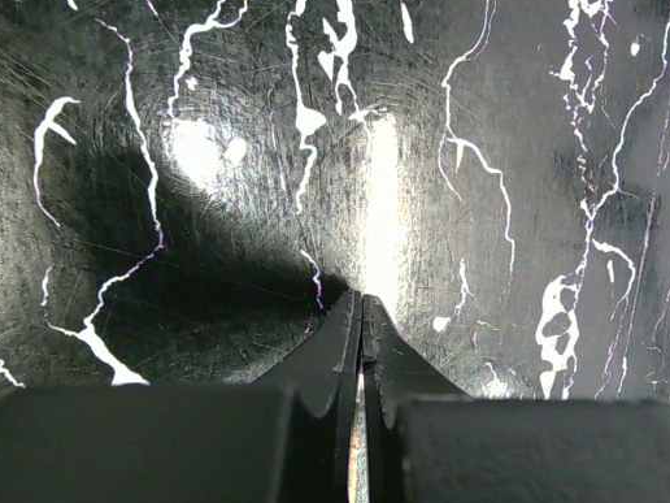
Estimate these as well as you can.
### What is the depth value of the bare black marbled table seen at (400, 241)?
Approximately 0.156 meters.

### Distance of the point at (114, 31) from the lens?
Approximately 0.109 meters.

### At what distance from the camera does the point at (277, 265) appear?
Approximately 0.139 meters.

